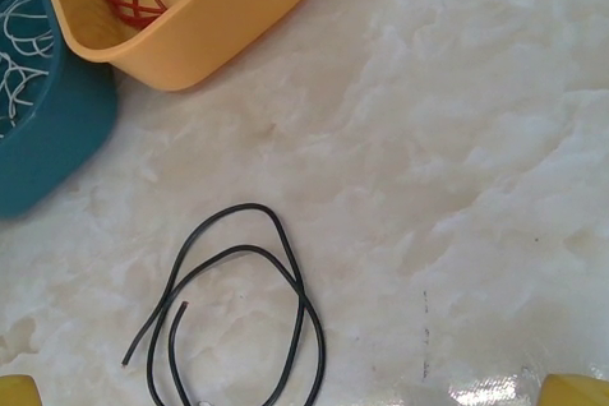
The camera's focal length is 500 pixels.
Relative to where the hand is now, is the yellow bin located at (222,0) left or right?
left

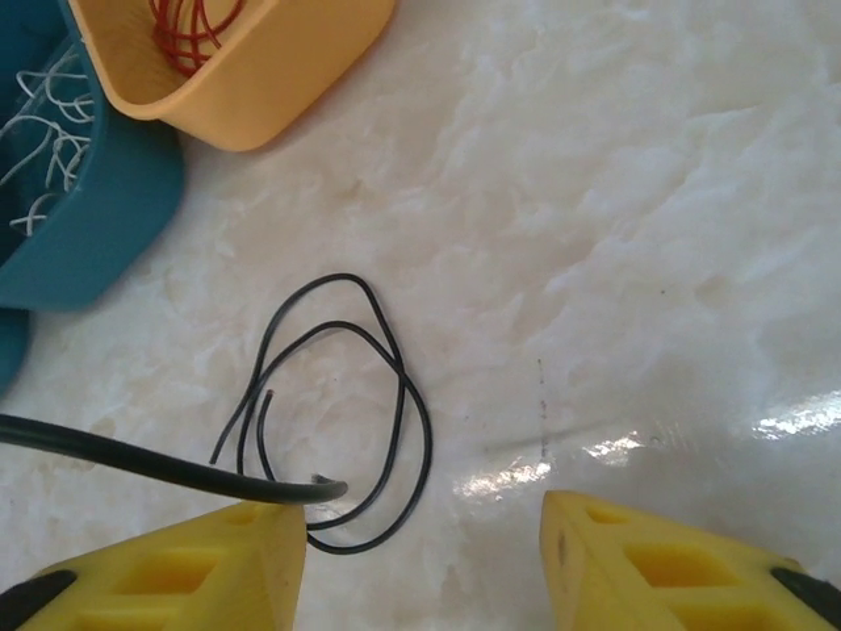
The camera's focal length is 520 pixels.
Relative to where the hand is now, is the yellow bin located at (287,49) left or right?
left

